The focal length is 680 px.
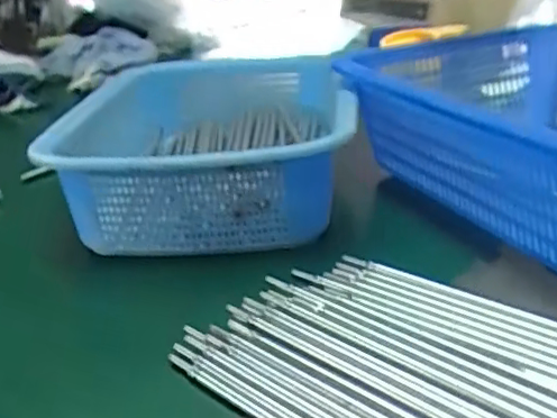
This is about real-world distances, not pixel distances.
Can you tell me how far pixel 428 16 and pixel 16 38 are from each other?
2.122 ft

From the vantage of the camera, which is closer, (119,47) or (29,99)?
(29,99)

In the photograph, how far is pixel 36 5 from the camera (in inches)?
48.30

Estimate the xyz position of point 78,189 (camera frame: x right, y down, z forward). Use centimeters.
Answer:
(-13.8, -1.4, 46.6)

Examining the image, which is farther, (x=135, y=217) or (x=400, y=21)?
(x=400, y=21)

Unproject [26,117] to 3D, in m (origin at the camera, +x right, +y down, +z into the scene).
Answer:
(-0.313, -0.114, 0.840)

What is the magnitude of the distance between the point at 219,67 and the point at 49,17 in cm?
62.5

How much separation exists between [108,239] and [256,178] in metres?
0.122

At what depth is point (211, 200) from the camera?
0.473 meters

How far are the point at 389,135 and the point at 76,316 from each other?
0.928ft

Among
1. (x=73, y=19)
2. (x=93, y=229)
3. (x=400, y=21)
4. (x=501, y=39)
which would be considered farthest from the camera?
(x=73, y=19)

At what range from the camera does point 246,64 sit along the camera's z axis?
673mm

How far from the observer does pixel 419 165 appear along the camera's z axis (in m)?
0.541

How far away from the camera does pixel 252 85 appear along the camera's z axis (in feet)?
2.313

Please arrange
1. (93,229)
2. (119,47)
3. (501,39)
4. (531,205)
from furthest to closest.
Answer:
(119,47)
(501,39)
(93,229)
(531,205)

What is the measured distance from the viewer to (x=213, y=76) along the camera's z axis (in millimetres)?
687

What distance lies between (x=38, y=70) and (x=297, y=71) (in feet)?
1.427

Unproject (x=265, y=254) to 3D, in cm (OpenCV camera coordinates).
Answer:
(-1.0, 3.4, 50.9)

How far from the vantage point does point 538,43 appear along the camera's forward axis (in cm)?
65.5

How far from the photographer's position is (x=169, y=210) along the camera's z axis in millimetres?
474

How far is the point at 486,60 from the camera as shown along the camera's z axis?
2.091ft

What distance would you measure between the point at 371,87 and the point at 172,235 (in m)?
0.198
